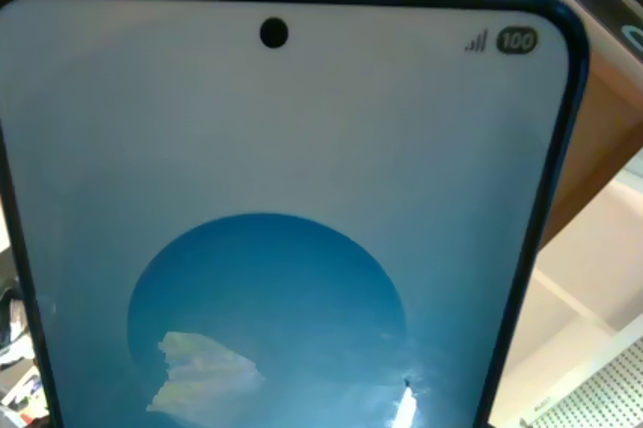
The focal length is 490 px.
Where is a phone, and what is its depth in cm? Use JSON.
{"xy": [276, 162], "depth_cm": 6.6}
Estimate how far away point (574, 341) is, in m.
2.19
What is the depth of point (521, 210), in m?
0.07
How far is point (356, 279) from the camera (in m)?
0.07
